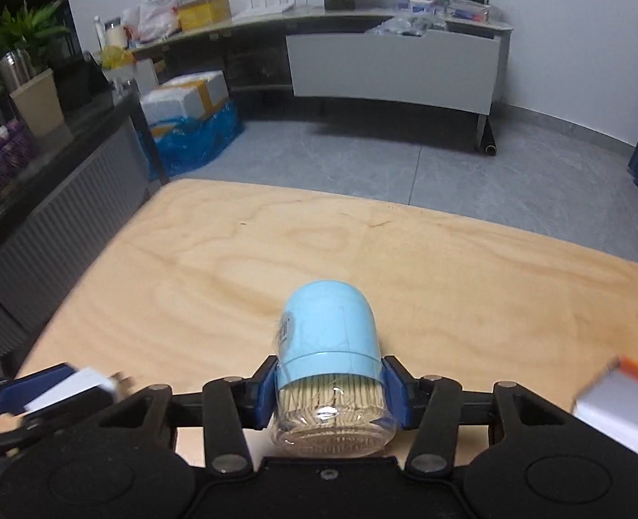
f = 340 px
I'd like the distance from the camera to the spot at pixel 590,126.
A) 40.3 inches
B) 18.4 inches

A) 40.3 inches

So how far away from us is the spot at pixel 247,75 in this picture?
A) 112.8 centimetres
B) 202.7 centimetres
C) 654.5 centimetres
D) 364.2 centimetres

A) 112.8 centimetres

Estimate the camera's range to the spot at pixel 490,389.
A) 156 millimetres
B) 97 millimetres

A) 156 millimetres

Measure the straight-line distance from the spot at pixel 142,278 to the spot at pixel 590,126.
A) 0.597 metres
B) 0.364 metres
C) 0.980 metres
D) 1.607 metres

D) 1.607 metres

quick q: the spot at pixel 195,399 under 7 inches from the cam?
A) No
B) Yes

B) Yes

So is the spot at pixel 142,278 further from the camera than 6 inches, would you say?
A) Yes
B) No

A) Yes

